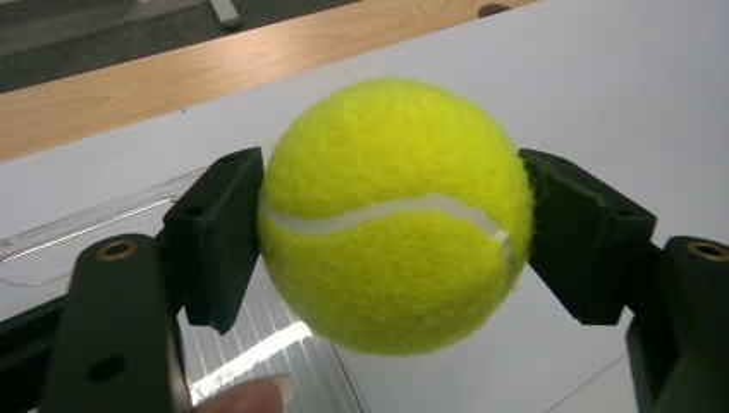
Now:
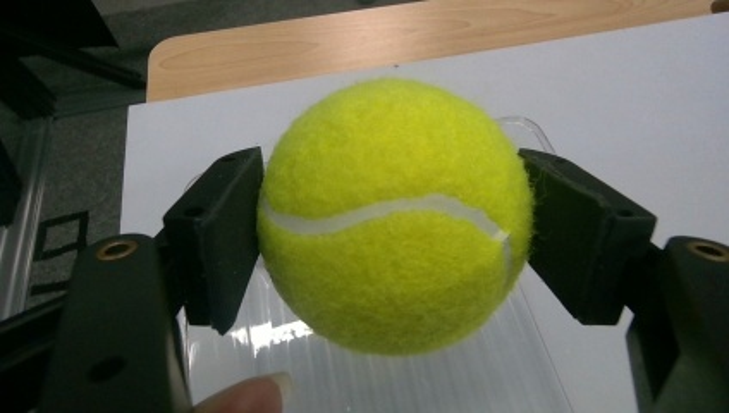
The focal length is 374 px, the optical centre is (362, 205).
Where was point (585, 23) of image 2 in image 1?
[374, 41]
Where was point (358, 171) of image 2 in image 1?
moved
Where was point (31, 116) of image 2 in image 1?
out of view
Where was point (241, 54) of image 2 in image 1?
[16, 119]
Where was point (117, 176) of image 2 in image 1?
out of view
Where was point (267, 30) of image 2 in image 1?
[48, 89]
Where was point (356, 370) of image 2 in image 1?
out of view
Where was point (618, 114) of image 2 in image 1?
hidden
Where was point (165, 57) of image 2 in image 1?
out of view
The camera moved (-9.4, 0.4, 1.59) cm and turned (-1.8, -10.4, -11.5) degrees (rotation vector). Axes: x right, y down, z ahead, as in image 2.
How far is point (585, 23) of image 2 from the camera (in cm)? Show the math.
In image 1: (374, 41)
Lens distortion: small
Corrected for the turn = (374, 41) rotated by (1.8, 10.4, 11.5) degrees = (479, 34)
Disparity in x = 479 − 585 = -106 px
Pixels from centre = 479 − 362 = 117 px
Depth = (focal length × move right − pixels from centre × move ahead) / disparity = (374 × (-9.4) − 117 × 1.59) / (-106) = (-3515.6 − 186.03) / (-106) = -3701.63 / (-106) = 34.9 cm
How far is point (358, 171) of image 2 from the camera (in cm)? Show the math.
In image 1: it moved, so can't triangulate
Depth by eye ≈ 8.0 cm
